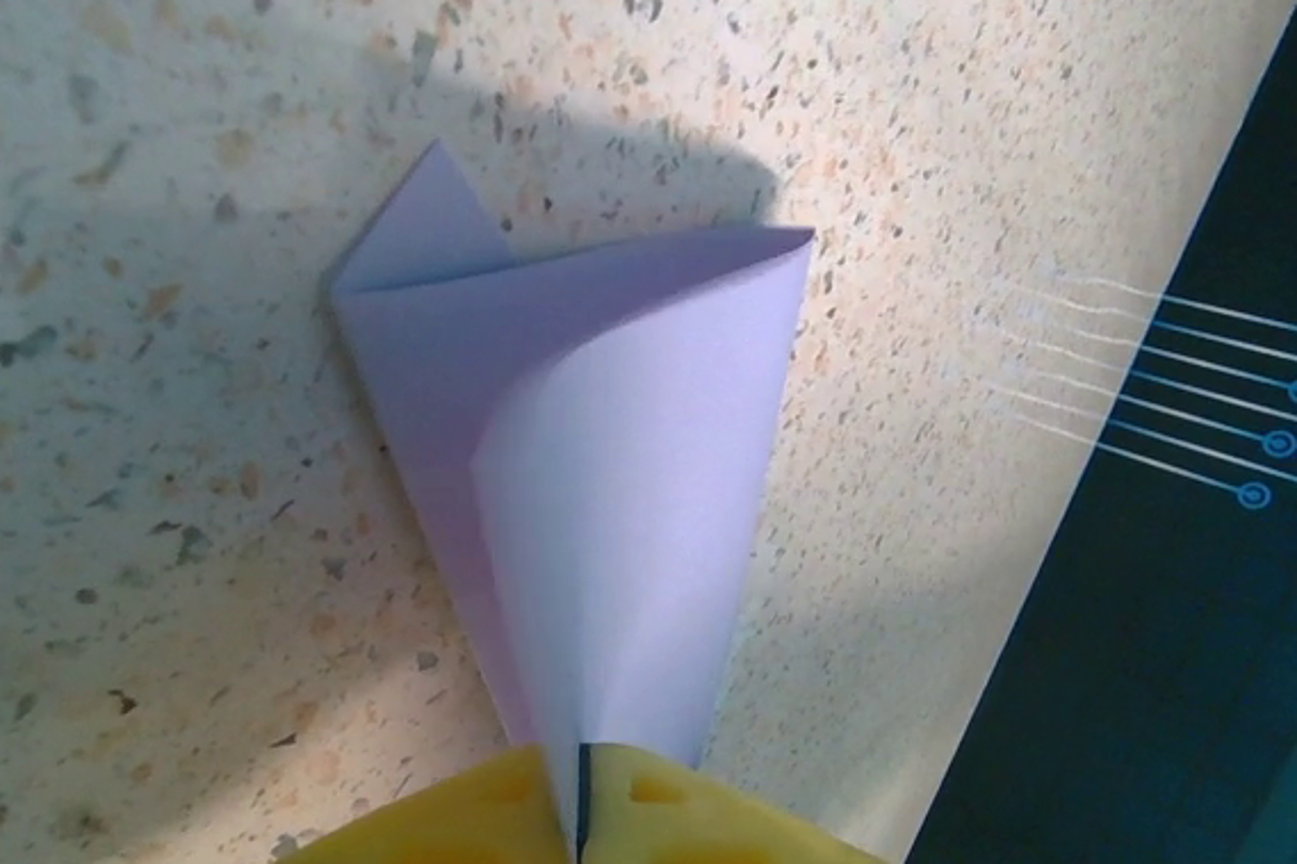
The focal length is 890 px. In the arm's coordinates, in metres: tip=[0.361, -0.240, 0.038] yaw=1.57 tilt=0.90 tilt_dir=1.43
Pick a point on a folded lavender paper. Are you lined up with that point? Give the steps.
Folded lavender paper: at (625, 514)
Spot straight below the gripper: (407, 672)
Error right in the image ≈ 0.031 m
Error up in the image ≈ 0.010 m
Image right, in the arm's axes = (cos(yaw), sin(yaw)) = (cos(1.57), sin(1.57)) = (0.001, 1.000)
Image up, in the arm's axes = (-sin(yaw), cos(yaw)) = (-1.000, 0.001)
Move = error right × image right + error up × image up = 0.031 × (0.001, 1.000) + 0.010 × (-1.000, 0.001) = (-0.010, 0.031) m
New position = tip + move = (0.361, -0.240) + (-0.010, 0.031) = (0.351, -0.209) m
Length of the move = √((-0.010)² + 0.031²) = 0.033 m
Lined up (within 0.02 m)? 0.033 ≥ 0.02, so no
